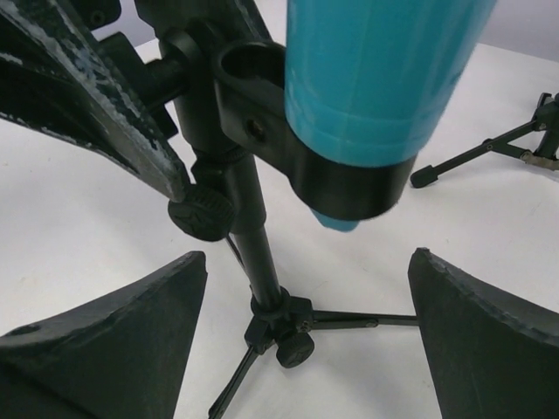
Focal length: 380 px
depth reading for point (x=57, y=312) ... 28.3 cm
camera depth of point (x=72, y=125) ... 11.0 cm
point (x=472, y=122) depth value ... 36.6 cm
shallower of point (x=547, y=209) and point (x=429, y=156) ... point (x=547, y=209)
greater camera distance (point (x=419, y=192), point (x=501, y=19)) ... point (x=501, y=19)
measured distance point (x=472, y=122) to point (x=429, y=156) ... 7.2 cm
